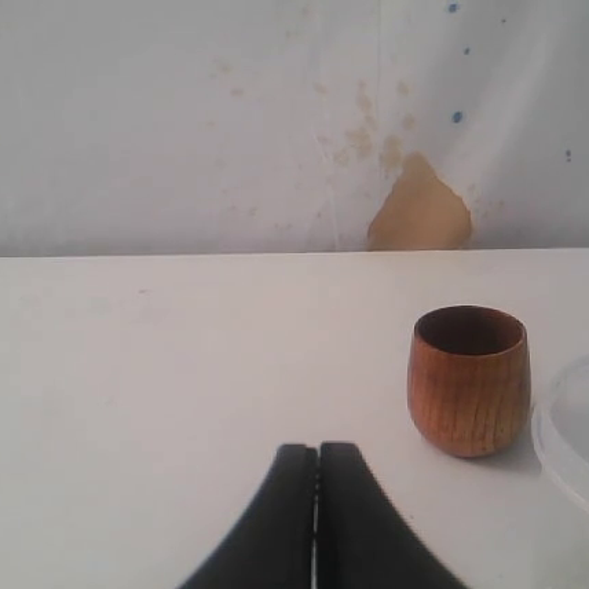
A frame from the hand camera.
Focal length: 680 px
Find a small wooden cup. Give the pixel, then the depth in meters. [468, 379], 0.38m
